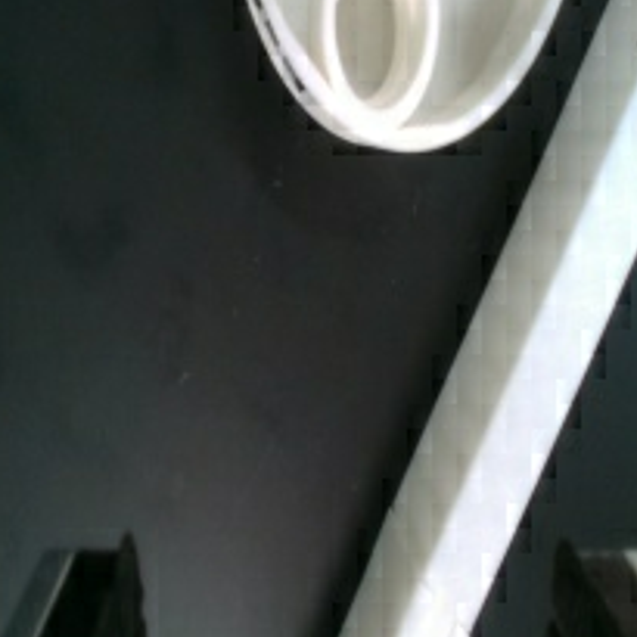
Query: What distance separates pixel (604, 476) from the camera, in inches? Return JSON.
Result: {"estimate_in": 7.7}
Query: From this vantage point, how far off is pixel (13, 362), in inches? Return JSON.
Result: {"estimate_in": 6.0}
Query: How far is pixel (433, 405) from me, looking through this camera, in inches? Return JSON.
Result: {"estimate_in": 7.0}
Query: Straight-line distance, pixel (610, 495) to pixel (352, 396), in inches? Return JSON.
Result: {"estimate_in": 4.3}
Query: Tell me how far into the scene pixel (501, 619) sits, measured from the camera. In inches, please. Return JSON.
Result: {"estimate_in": 7.6}
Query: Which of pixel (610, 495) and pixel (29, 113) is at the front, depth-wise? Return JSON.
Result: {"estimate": "pixel (29, 113)"}
